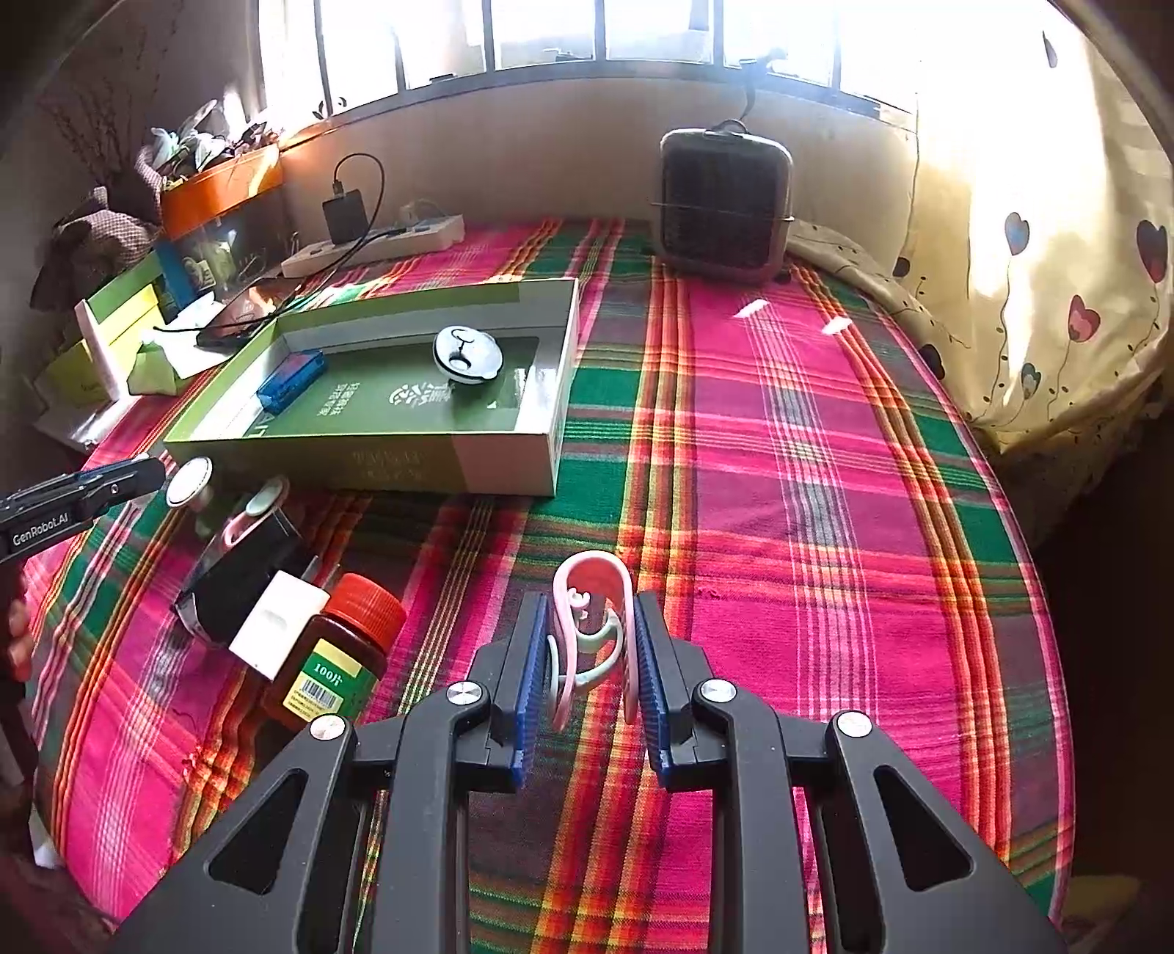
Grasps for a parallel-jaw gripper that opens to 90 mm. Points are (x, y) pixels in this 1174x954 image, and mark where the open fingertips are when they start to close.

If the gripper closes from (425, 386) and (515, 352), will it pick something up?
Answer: Yes

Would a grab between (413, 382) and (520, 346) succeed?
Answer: Yes

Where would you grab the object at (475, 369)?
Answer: [[422, 379], [520, 356]]

